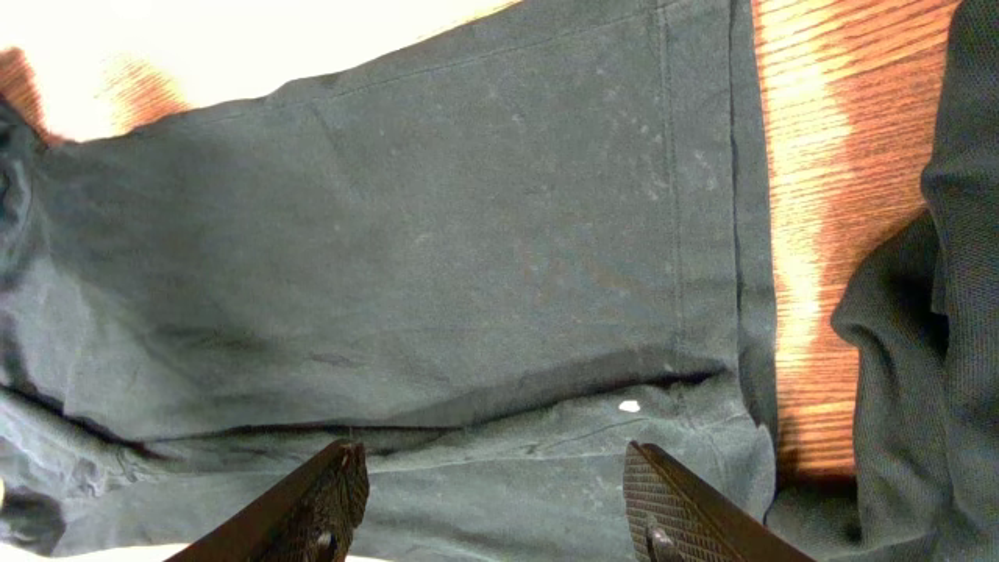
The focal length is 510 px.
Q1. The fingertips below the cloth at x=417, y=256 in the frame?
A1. Yes.

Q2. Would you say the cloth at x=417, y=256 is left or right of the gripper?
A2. Left!

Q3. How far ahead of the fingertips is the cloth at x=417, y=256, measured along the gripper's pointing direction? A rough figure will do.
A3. The cloth at x=417, y=256: 6 inches.

